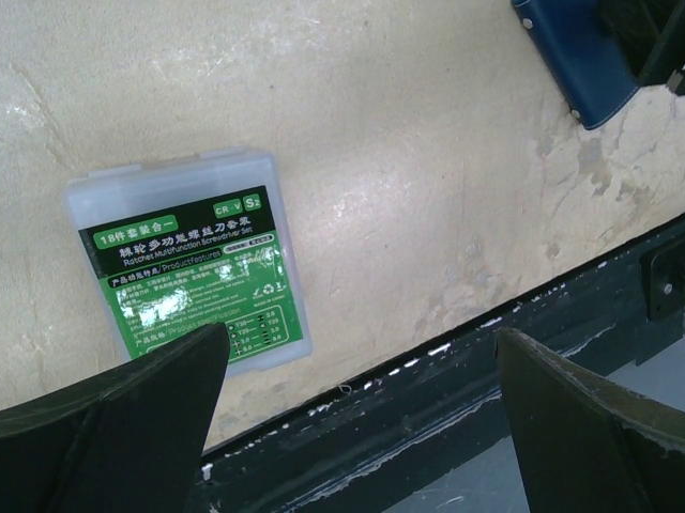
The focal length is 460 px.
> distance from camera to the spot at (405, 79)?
About 25.9 cm.
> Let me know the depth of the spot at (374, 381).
About 31.0 cm.
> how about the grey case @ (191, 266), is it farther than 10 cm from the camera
Yes.
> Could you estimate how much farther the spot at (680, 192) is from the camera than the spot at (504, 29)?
About 10.1 cm.
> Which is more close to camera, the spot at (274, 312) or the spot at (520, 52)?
The spot at (274, 312).
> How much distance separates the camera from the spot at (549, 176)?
About 31.6 cm.
